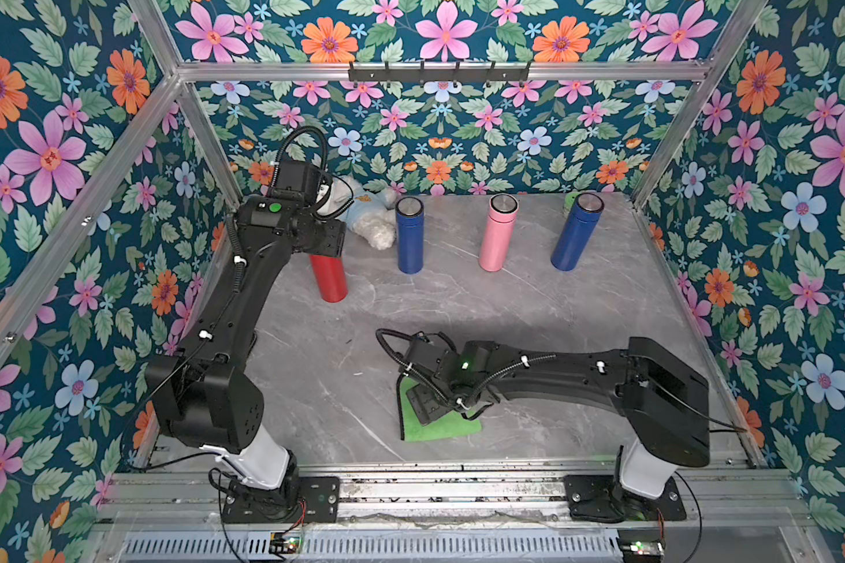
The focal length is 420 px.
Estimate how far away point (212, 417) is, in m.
0.44
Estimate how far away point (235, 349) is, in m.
0.46
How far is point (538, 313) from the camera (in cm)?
99.1
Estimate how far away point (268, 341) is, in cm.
96.0
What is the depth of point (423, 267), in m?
1.07
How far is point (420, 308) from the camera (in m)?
1.00
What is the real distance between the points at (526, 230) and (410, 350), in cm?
63.0
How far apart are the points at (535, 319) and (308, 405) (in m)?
0.53
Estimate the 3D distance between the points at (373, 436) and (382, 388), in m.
0.09
